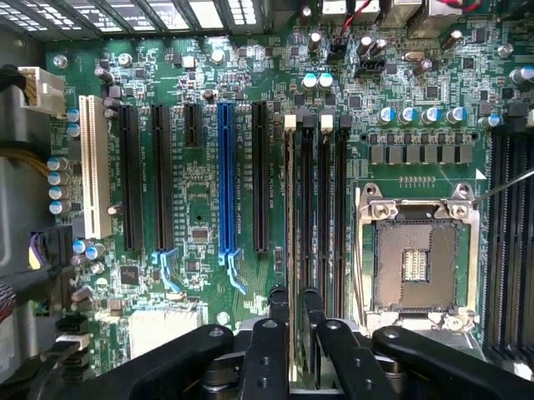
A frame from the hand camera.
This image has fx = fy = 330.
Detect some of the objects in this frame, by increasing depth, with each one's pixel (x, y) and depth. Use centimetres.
- silver capacitor: [425, 65]; 18.5 cm
- black expansion slot: [308, 128]; 18.5 cm
- silver capacitor: [376, 47]; 18.7 cm
- silver capacitor: [363, 47]; 18.7 cm
- silver capacitor: [314, 42]; 18.8 cm
- silver capacitor: [430, 116]; 18.9 cm
- black memory slot: [259, 109]; 19.4 cm
- white expansion slot: [95, 167]; 19.4 cm
- silver capacitor: [108, 102]; 19.5 cm
- silver capacitor: [103, 74]; 19.5 cm
- black expansion slot: [193, 112]; 19.6 cm
- green motherboard: [398, 117]; 19.8 cm
- black memory slot: [324, 150]; 19.9 cm
- blue expansion slot: [229, 251]; 19.9 cm
- black memory slot: [129, 145]; 20.0 cm
- silver capacitor: [55, 178]; 20.2 cm
- black memory slot: [340, 212]; 20.2 cm
- black memory slot: [163, 217]; 20.3 cm
- silver capacitor: [83, 292]; 21.0 cm

